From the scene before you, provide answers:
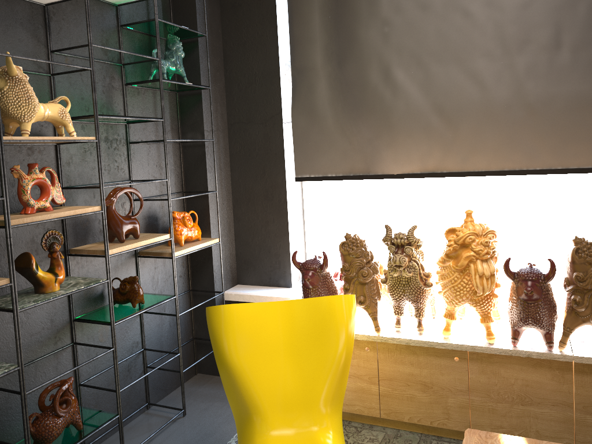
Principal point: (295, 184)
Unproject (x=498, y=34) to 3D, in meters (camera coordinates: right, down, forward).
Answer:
(1.14, -0.85, 2.89)

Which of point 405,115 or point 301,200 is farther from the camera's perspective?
point 301,200

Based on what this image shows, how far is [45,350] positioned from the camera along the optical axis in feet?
8.02

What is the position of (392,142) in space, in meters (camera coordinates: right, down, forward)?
(0.60, -0.26, 3.15)

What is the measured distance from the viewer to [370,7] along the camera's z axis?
3.15m

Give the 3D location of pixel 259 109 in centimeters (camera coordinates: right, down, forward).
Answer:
(-25, -52, 354)

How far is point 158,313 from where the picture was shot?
3.00 m

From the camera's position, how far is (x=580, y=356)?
2267 mm

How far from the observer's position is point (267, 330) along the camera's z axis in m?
2.14

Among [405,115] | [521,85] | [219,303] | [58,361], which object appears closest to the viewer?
[58,361]

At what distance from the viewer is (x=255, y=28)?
11.5 feet

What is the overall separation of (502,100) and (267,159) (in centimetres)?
154

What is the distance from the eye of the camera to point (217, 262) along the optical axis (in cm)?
349

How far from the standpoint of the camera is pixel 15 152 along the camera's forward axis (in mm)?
2323

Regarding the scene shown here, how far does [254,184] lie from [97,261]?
48.2 inches

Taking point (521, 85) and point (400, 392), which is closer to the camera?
point (400, 392)

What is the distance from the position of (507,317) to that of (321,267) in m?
1.07

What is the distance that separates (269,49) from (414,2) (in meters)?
0.99

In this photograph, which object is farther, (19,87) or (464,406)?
(464,406)

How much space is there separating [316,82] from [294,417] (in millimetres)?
2075

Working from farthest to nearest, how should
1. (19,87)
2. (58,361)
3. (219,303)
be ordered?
1. (219,303)
2. (58,361)
3. (19,87)

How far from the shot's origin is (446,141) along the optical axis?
10.0 ft

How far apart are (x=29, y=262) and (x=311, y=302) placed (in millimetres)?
1206
